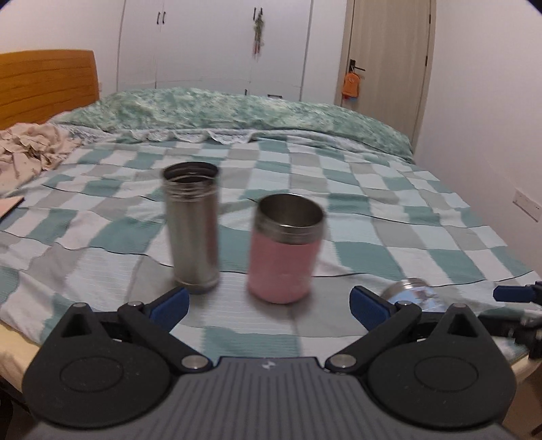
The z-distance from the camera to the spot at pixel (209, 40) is 166.6 centimetres.
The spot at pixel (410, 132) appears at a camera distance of 207.8 centimetres.
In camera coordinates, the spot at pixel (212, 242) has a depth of 27.5 centimetres.
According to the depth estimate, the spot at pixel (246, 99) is 103.2 centimetres from the camera.
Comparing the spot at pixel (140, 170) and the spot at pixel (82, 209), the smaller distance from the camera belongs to the spot at pixel (82, 209).
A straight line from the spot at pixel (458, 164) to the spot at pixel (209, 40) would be 229.6 centimetres long.
